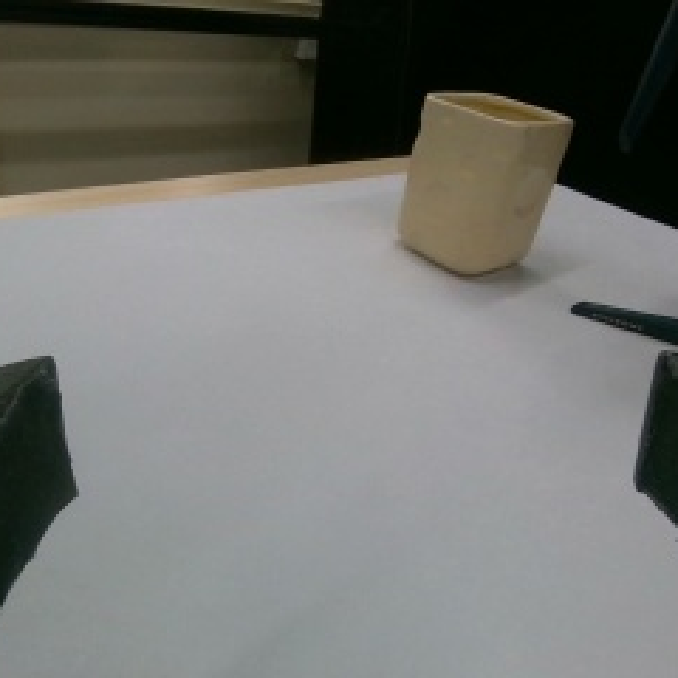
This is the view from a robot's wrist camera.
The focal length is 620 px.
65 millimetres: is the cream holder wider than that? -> Yes.
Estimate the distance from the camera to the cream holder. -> 395 millimetres.
